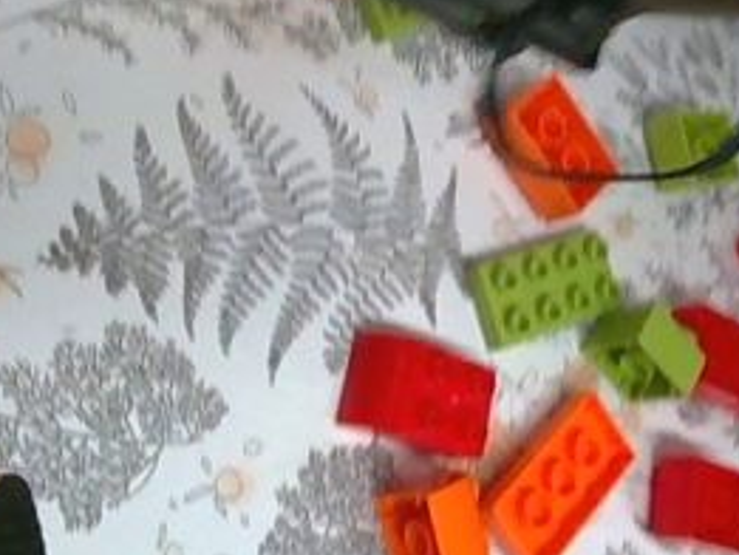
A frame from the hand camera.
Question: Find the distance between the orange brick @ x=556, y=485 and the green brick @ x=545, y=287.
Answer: I get 7.0 centimetres.

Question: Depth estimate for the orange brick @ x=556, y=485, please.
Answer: It's about 39.2 centimetres away.

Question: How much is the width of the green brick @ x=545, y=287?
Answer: Looks like 3.2 centimetres.

